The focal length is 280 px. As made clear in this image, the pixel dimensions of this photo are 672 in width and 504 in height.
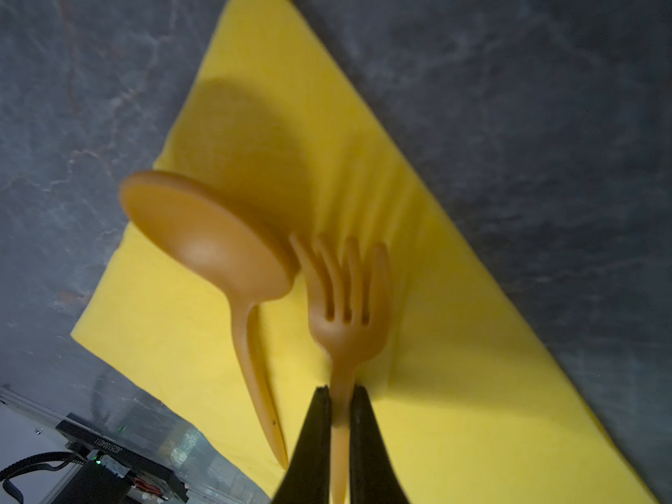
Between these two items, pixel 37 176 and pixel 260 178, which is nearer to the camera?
pixel 260 178

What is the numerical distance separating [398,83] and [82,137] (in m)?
0.090

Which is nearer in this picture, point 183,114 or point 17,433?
point 183,114

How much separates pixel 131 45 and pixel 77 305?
145mm

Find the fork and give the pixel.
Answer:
[348, 337]

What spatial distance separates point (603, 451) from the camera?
0.078 m

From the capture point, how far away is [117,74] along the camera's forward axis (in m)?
0.065

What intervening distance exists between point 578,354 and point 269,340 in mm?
86

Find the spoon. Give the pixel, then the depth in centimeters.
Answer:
(210, 248), 7.2 centimeters

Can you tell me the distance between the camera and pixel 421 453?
10.8cm

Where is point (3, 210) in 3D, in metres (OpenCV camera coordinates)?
(-0.141, -0.017, 0.120)

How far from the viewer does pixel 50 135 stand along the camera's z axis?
0.085 metres

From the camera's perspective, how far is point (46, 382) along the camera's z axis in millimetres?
284

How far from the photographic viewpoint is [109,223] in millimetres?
99

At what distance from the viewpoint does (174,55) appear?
5.8 centimetres

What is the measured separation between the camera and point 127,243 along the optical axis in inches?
3.98

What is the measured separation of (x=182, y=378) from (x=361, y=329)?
121 millimetres

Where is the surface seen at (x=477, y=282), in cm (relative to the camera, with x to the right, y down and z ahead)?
(3.1, 0.6, 6.2)

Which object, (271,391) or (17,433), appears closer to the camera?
(271,391)

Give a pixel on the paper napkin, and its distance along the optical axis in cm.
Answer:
(466, 383), 8.0 cm
